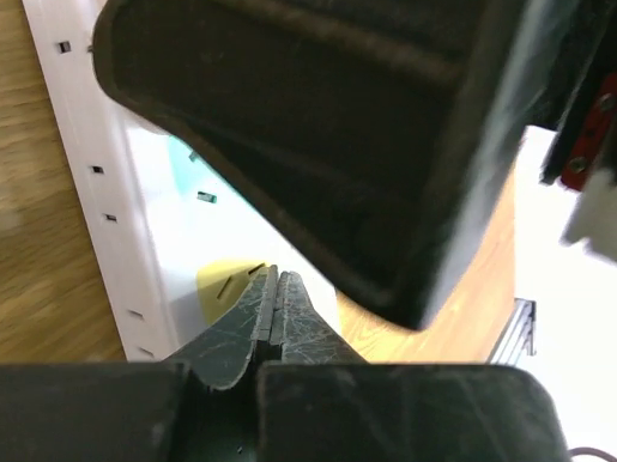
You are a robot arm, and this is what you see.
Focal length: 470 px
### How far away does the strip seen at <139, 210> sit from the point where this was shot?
117 millimetres

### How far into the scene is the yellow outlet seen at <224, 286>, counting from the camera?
140 millimetres

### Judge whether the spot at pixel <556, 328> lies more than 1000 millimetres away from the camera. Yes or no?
No

